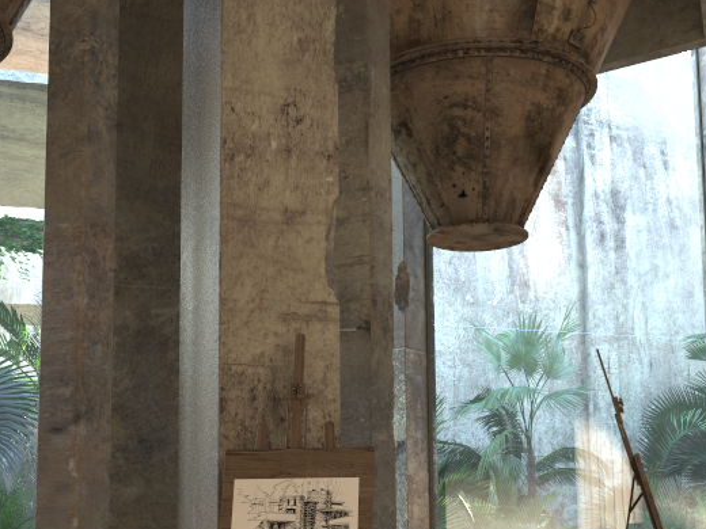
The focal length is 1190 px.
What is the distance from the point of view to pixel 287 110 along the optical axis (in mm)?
6251

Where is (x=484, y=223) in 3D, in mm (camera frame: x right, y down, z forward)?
(1020, -312, 9471)

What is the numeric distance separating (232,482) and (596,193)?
173ft

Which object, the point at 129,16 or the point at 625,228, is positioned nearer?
the point at 129,16

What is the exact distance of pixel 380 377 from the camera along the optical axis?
764 centimetres

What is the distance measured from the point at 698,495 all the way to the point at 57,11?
160 feet

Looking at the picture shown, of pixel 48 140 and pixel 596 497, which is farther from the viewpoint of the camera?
pixel 596 497

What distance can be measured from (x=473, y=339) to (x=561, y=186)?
867 centimetres

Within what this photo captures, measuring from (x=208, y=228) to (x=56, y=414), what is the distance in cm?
164

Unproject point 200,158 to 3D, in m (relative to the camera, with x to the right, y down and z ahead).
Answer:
(-0.84, -0.58, 6.59)

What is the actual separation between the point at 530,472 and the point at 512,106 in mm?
42062

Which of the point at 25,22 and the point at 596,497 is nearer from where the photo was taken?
the point at 25,22

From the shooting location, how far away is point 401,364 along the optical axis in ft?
39.5

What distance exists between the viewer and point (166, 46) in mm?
9940

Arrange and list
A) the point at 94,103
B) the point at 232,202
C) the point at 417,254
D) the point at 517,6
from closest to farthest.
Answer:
the point at 232,202 → the point at 94,103 → the point at 517,6 → the point at 417,254

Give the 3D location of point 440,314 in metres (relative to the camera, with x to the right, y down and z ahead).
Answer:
(3.79, 2.19, 52.16)

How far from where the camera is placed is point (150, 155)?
31.7 ft

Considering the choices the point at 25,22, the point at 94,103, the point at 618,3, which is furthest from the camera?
the point at 25,22

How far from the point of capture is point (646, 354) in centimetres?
5571

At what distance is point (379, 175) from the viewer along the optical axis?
26.2ft

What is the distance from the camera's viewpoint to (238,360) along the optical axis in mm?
5841

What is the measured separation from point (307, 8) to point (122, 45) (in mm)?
3782

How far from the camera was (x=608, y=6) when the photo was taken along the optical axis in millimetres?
9730
